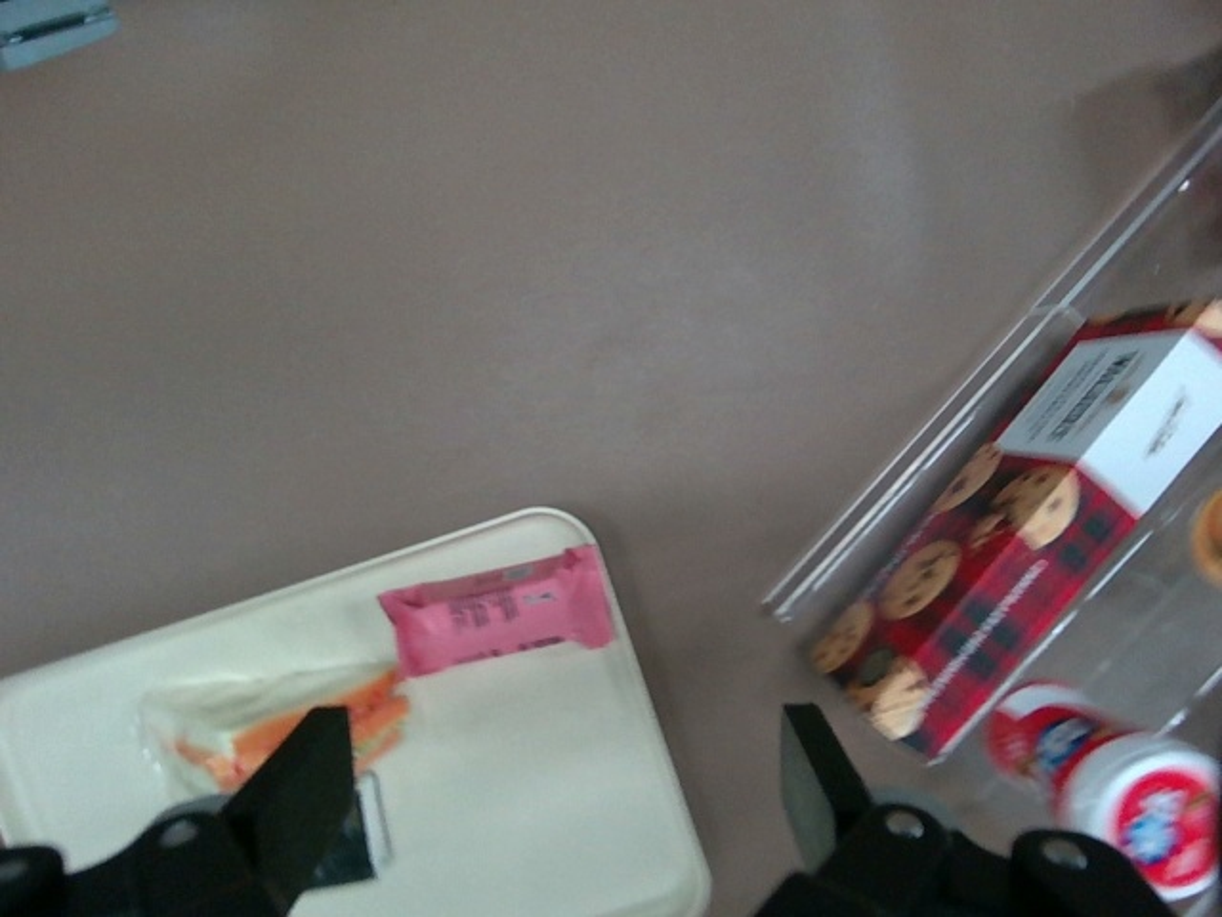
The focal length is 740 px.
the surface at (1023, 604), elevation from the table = 0.113 m
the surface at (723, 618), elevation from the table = 0.000 m
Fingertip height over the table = 0.279 m
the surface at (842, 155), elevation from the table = 0.000 m
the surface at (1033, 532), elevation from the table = 0.114 m
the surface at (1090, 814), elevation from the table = 0.169 m
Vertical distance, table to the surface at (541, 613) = 0.038 m
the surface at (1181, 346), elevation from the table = 0.116 m
